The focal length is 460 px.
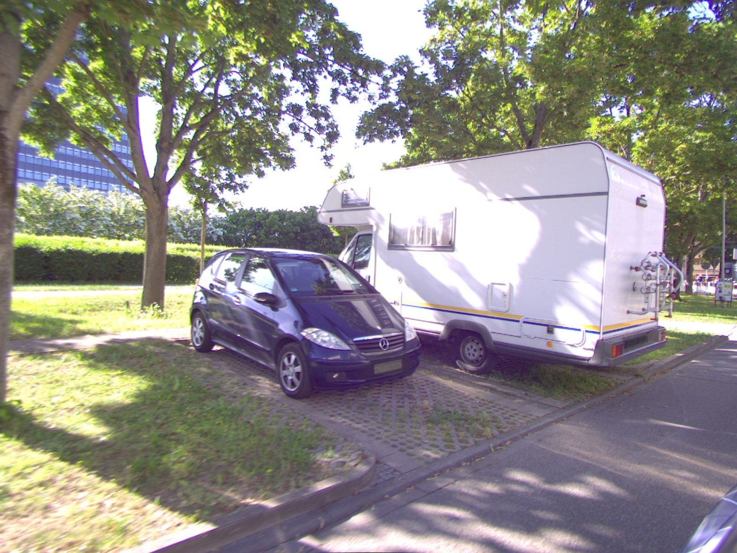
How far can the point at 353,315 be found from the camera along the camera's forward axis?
5233 millimetres

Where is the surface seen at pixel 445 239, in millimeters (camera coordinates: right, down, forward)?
(1151, -531, 6810)

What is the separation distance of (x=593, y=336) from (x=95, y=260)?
20.0 meters

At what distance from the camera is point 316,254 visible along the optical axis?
6449mm

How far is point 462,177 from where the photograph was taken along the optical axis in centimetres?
645

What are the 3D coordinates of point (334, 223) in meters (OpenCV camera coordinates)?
(-0.63, -0.95, 8.55)

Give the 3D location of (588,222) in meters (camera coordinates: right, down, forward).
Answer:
(2.53, -0.59, 5.23)

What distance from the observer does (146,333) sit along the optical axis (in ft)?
24.3

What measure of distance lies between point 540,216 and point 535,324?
4.23 feet

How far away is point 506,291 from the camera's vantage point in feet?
19.6

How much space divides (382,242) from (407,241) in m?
0.52

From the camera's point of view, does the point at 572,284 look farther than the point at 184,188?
No

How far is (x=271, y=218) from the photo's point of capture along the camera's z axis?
48886 mm

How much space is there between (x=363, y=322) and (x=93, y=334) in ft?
15.5

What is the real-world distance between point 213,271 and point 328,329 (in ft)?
9.08

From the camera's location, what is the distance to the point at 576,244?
5.34 m

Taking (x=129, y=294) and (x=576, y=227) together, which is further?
(x=129, y=294)

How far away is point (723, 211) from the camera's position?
78.2 ft

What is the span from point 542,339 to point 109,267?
19405 mm

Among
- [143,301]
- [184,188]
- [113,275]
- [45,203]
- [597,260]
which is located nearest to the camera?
[597,260]

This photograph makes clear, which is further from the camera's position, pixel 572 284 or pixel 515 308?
pixel 515 308

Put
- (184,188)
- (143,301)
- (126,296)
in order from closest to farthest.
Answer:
(143,301) → (126,296) → (184,188)

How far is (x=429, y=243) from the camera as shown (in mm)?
6942
